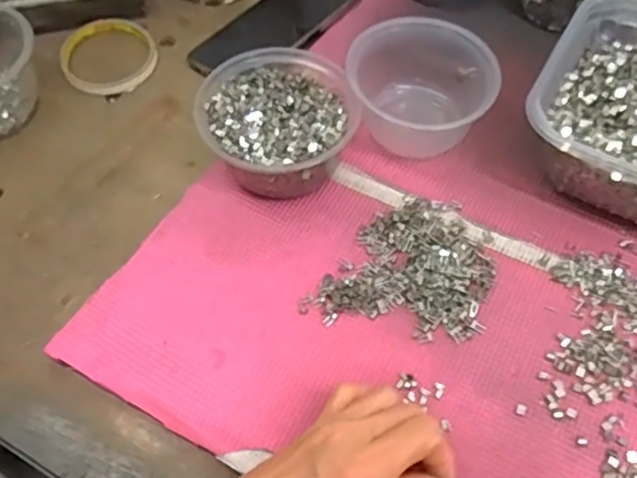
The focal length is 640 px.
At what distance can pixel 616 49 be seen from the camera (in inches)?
19.91

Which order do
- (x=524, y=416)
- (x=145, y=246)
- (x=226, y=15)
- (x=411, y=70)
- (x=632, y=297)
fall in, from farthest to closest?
1. (x=226, y=15)
2. (x=411, y=70)
3. (x=145, y=246)
4. (x=632, y=297)
5. (x=524, y=416)

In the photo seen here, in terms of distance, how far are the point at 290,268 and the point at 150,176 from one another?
0.15m

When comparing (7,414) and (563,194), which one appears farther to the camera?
(563,194)

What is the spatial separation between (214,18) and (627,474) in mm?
511

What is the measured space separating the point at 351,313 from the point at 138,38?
0.34 meters

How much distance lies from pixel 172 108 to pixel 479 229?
0.917 feet

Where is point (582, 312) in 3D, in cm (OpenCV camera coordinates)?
(18.2, 5.1, 42.6)

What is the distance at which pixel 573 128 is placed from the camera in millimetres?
454

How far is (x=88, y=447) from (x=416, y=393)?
0.683 ft

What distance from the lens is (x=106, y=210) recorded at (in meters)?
0.50

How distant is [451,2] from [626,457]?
0.44 meters

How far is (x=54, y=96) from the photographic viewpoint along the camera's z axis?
22.38 inches

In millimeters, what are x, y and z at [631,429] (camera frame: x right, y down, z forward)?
(196, 119, 379)

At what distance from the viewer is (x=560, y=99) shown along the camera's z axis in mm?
477

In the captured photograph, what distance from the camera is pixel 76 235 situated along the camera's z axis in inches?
19.40

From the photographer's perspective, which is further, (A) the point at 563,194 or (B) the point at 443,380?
(A) the point at 563,194

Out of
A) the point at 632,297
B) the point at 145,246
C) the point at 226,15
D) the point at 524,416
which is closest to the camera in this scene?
the point at 524,416

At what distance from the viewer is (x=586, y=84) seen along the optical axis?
1.623 feet

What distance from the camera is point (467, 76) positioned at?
21.63 inches

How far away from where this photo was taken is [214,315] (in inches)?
17.14

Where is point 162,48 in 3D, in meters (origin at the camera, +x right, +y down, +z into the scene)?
(-0.139, -0.170, 0.601)

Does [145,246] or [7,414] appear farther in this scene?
[145,246]
